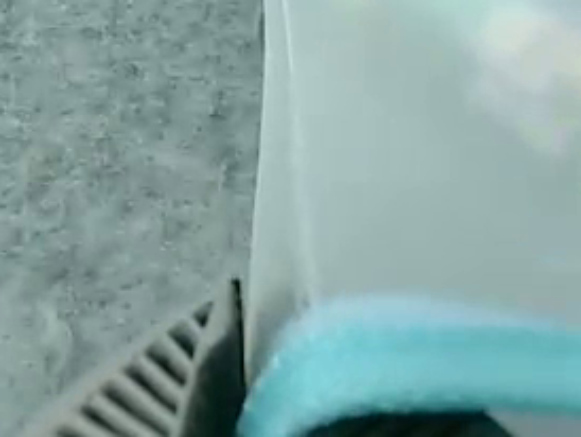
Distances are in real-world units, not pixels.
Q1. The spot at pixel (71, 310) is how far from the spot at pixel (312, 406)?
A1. about 4 in

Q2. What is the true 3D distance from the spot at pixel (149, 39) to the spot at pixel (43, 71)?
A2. about 1 in

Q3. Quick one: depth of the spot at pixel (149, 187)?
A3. about 9 in

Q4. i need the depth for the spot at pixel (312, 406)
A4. about 4 in

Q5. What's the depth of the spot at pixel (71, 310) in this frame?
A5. about 8 in

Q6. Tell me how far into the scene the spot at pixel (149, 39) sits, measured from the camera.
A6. about 10 in

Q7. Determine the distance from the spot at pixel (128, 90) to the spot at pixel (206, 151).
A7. about 1 in

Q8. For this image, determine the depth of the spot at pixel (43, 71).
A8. about 10 in

